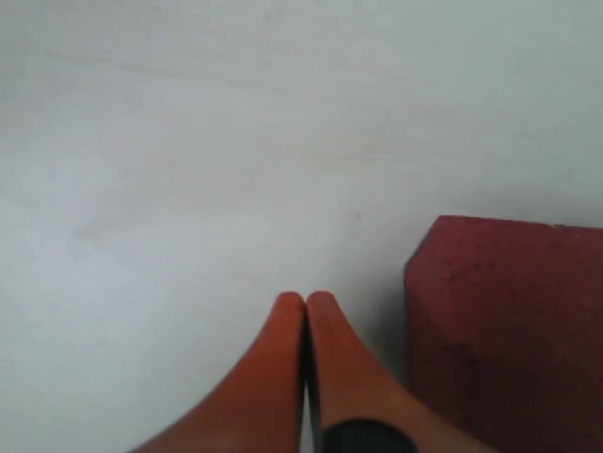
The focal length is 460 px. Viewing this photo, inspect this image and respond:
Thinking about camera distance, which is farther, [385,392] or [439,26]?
[439,26]

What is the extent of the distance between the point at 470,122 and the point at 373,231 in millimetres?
57

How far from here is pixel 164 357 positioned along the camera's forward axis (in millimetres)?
164

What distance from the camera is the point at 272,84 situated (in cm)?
17.7

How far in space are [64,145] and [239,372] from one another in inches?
5.01

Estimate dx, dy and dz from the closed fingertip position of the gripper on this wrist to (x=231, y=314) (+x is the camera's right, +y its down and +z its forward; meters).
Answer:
(-0.026, 0.007, 0.047)

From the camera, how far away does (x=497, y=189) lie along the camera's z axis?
0.178m

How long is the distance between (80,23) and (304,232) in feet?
0.377

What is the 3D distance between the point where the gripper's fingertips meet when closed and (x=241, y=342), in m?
0.054

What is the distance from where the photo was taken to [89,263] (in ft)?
0.544

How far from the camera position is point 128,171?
0.170 metres

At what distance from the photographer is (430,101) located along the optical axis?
0.180 metres

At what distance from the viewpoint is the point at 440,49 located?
183 millimetres

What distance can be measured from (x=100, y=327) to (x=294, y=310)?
0.094 m

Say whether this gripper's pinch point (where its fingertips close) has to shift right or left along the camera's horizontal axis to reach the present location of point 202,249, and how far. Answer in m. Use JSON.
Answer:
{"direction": "left", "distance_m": 0.037}

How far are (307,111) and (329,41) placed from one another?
29mm

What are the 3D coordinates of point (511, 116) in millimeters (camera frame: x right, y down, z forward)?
(82, -34, 181)

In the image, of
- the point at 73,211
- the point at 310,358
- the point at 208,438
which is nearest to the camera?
the point at 208,438

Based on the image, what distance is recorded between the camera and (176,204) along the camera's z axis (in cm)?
17.0

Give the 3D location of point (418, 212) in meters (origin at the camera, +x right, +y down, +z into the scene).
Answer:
(0.045, 0.003, 0.175)

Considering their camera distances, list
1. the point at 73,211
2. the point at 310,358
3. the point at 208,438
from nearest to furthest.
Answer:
1. the point at 208,438
2. the point at 310,358
3. the point at 73,211

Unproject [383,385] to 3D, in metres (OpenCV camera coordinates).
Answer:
(0.013, 0.029, 0.075)

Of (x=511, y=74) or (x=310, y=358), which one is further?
(x=511, y=74)

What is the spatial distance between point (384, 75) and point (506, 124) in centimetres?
5.1

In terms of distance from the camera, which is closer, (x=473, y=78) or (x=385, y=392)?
(x=385, y=392)

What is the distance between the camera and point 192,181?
171mm

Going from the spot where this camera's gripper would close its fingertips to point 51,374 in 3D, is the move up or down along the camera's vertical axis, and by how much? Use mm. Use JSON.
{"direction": "down", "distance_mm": 26}
